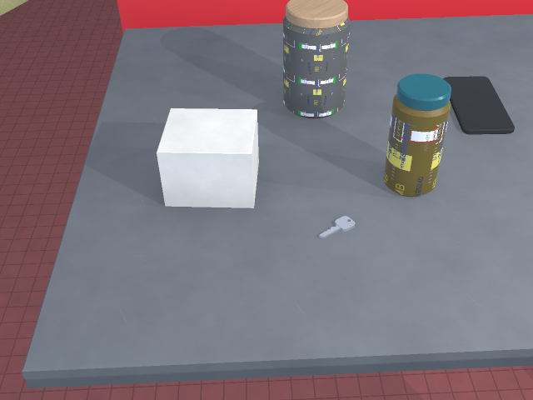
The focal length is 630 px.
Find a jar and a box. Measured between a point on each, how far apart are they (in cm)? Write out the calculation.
Jar: pixel (416, 134), depth ≈ 68.0 cm
Box: pixel (209, 157), depth ≈ 68.8 cm
Difference across the image ≈ 22.5 cm
Depth difference = 68.8 - 68.0 = 0.8 cm
Distance = √(difference across the image² + depth difference²) = √(22.5² + 0.8²) = 22.5 cm
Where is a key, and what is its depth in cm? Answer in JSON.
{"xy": [340, 225], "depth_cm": 70.2}
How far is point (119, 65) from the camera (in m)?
1.00
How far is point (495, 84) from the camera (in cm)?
93.5
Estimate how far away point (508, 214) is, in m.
0.71
